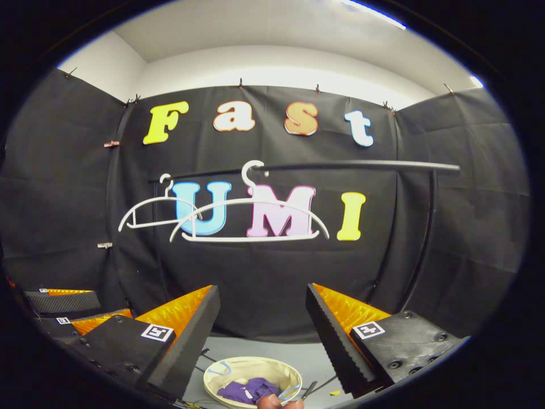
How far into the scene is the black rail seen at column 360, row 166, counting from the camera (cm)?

29.3 cm, roughly.

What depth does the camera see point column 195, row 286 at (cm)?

Maybe 90.1 cm.

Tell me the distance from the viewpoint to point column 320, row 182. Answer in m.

Looks like 0.954 m.

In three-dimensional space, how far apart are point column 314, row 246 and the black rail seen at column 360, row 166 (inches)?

About 29.2 in, straight-line.

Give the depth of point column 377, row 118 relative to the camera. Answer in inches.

About 38.6 in from the camera.

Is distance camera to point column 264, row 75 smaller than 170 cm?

yep

